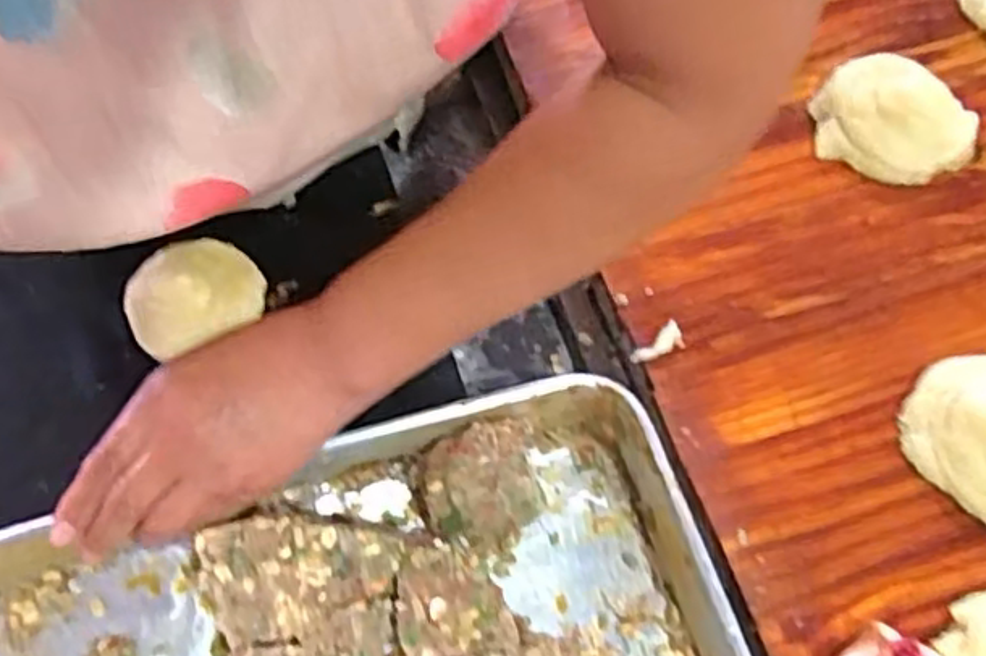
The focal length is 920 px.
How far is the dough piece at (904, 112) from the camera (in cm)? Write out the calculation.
Opposite edges: (810, 119), (979, 120)
True size ≈ 10.0 cm
Size in the image = sqrt((979 - 810)^2 + (120 - 119)^2) = 169 px
Distance from the camera = focal length * true size / size in the image = 920 * 10.0 / 169 = 54.4 cm
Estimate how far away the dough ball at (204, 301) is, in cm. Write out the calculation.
Opposite edges: (127, 323), (256, 264)
True size ≈ 8.4 cm
Size in the image = sqrt((256 - 127)^2 + (323 - 264)^2) = 142 px
Distance from the camera = focal length * true size / size in the image = 920 * 8.4 / 142 = 54.4 cm
